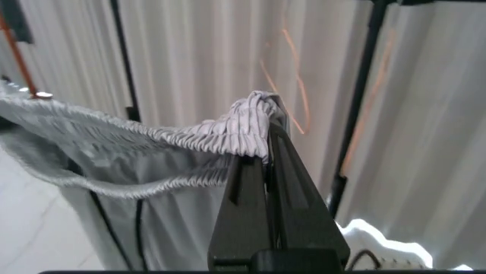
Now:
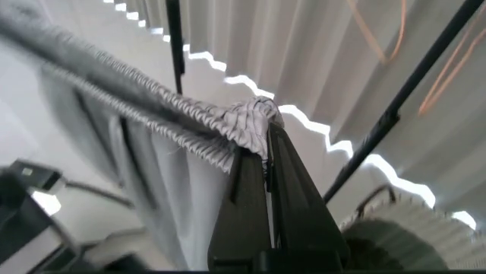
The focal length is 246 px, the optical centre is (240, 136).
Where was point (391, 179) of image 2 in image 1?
[381, 241]
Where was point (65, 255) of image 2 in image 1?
out of view
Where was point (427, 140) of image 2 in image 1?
[398, 195]
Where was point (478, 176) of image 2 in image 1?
[458, 223]
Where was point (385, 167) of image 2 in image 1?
[371, 230]
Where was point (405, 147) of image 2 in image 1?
[382, 206]
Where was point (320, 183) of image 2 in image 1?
hidden
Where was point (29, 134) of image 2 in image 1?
out of view
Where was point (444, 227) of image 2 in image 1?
out of view
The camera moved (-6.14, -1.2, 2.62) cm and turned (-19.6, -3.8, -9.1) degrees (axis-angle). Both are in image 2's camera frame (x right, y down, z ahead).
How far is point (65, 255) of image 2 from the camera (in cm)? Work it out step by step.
In image 1: out of view, so can't triangulate
Estimated depth ≈ 48.6 cm
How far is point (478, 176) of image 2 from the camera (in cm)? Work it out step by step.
In image 1: (458, 223)
Lens distortion: too large to triangulate
Estimated depth ≈ 101.9 cm
